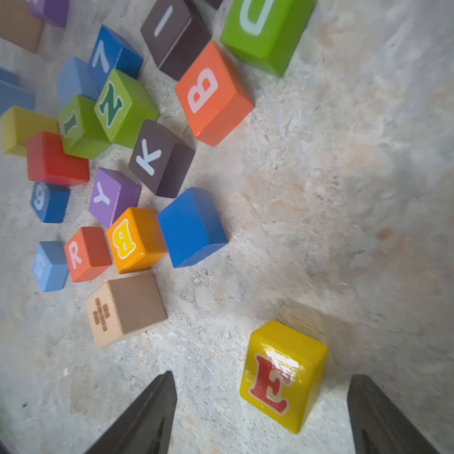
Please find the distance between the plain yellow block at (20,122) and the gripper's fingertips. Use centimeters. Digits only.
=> 26.5
